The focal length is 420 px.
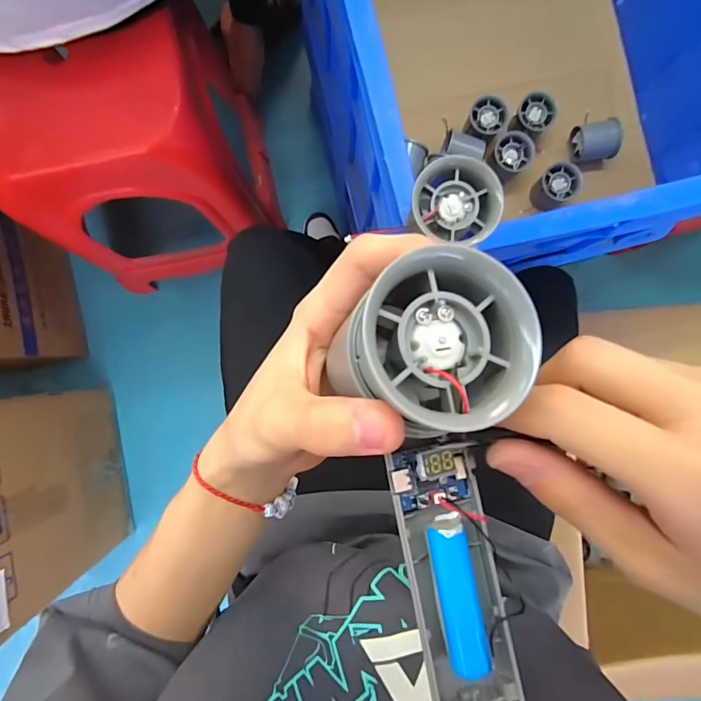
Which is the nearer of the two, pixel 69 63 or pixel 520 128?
pixel 69 63

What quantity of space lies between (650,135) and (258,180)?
2.155 ft

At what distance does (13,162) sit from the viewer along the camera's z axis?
0.53m

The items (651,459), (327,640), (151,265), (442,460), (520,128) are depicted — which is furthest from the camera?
(151,265)

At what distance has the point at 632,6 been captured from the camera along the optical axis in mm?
609

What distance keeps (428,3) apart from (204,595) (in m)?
0.92

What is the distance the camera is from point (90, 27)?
47.2 centimetres

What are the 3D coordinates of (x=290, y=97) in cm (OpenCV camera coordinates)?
(-13.4, -56.7, 94.6)

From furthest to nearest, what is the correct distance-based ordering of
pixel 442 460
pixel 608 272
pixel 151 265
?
pixel 608 272, pixel 151 265, pixel 442 460

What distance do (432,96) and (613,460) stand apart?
0.83 m

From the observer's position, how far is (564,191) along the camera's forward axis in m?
0.61

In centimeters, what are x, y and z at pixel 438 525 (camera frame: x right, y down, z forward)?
(3.4, 6.8, 16.5)

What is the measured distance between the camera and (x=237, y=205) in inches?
27.29

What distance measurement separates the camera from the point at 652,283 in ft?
3.11

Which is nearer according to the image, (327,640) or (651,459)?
(651,459)

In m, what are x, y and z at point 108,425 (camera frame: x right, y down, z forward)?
(-0.524, 0.161, 0.912)

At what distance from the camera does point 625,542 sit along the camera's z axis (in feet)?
0.44

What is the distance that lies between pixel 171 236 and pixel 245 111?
1.433 ft

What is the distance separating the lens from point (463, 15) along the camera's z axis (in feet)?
2.36

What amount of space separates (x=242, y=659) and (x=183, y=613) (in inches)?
1.84

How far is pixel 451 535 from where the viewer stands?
152 mm

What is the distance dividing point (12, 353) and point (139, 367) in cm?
24.9

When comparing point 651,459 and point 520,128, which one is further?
point 520,128
